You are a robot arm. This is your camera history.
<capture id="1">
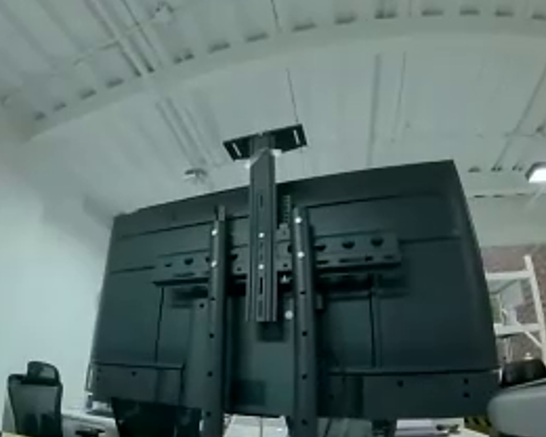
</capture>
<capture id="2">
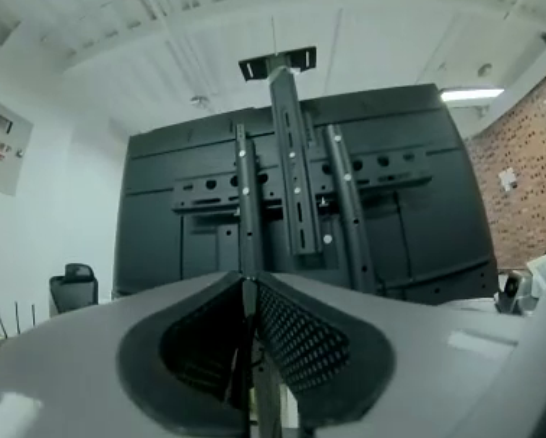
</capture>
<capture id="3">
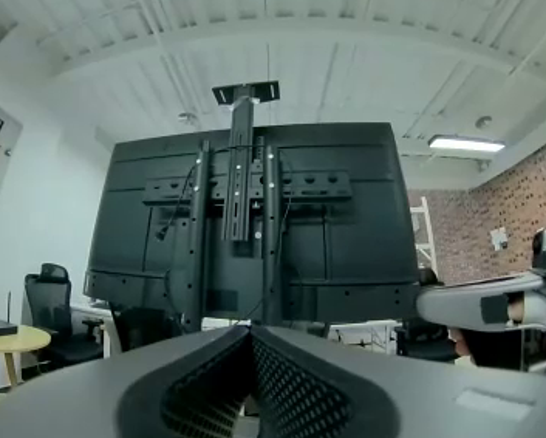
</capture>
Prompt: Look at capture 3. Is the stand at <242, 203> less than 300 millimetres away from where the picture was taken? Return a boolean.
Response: false

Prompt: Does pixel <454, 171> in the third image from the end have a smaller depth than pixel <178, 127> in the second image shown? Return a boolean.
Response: false

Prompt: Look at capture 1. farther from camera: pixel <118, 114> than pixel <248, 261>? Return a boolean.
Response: true

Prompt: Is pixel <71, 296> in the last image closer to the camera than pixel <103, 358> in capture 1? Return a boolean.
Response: false

